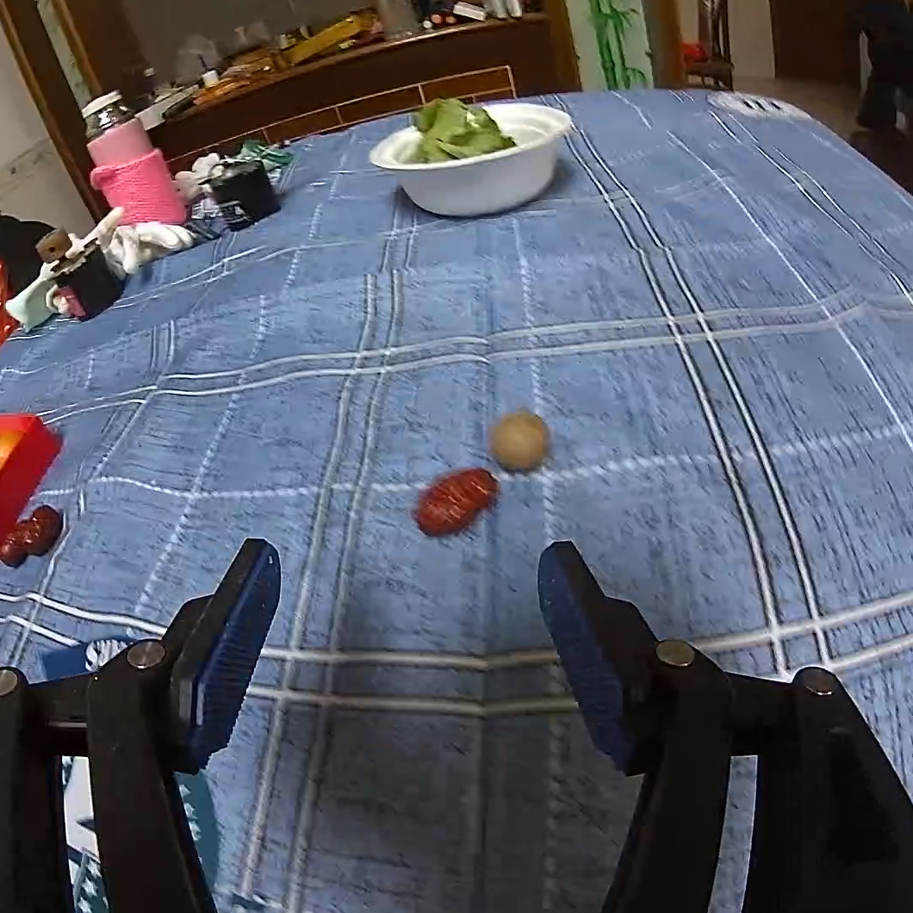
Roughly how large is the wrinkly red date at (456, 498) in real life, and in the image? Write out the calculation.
Physical size ≈ 3.0 cm
Edges: (421, 530), (488, 471)
Size in pixels = √((488 − 421)² + (530 − 471)²) = 89 px
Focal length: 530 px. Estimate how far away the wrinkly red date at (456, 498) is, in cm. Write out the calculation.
Depth = focal length × physical size / size in pixels = 530 × 3.0 / 89 = 17.9 cm
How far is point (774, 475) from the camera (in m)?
0.155
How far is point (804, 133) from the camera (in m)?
0.339
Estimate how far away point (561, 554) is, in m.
0.102
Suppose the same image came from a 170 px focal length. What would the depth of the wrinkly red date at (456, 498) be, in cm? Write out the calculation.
Depth = focal length × physical size / size in pixels = 170 × 3.0 / 89 = 5.7 cm
